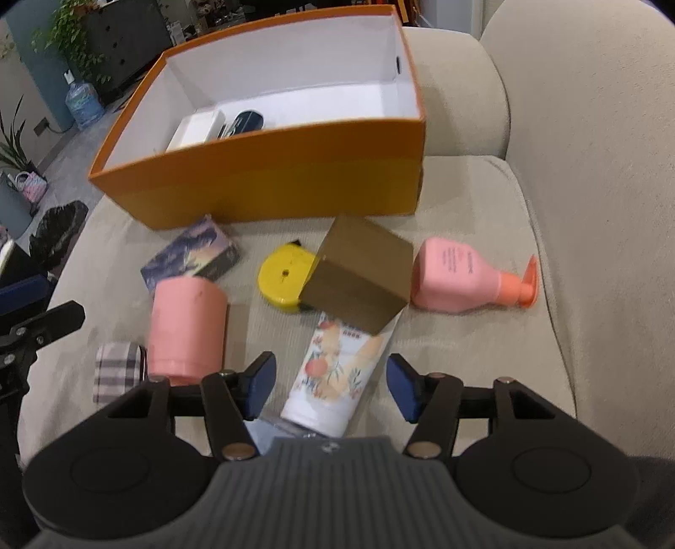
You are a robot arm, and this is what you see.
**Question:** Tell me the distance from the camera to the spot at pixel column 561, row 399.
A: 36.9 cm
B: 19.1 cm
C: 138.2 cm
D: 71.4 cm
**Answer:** B: 19.1 cm

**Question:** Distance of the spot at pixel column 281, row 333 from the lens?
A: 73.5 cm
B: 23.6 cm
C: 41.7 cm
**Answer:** B: 23.6 cm

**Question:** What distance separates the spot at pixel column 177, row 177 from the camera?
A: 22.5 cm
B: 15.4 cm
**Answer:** A: 22.5 cm

